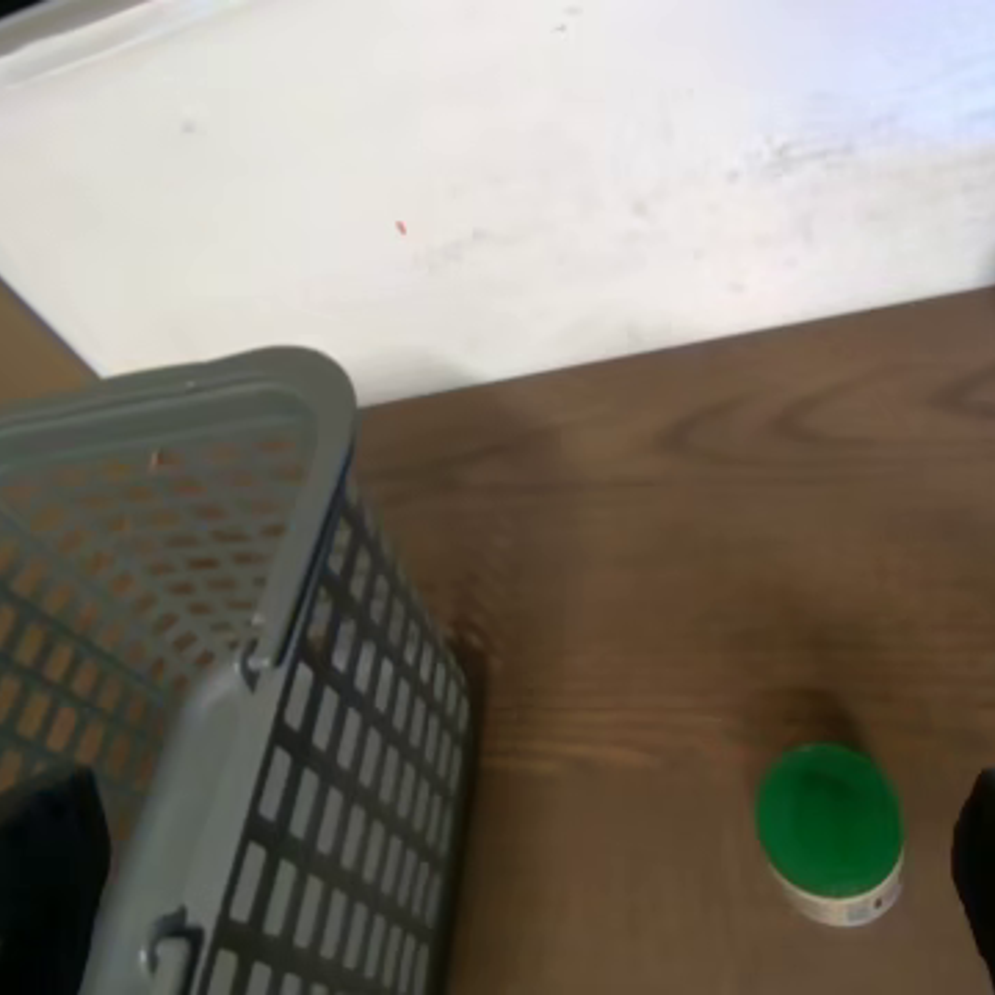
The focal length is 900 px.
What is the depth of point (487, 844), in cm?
54.2
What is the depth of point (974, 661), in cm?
50.8
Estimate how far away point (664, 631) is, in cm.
58.7
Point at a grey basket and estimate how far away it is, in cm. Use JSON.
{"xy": [120, 603], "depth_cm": 58.1}
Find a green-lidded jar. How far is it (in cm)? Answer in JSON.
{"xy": [827, 800], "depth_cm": 41.6}
